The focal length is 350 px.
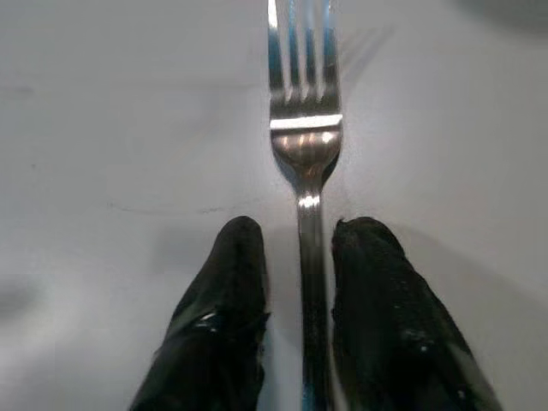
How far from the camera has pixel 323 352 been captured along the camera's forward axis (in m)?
0.090

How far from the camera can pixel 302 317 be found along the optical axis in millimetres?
97

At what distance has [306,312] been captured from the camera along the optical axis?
9.6cm
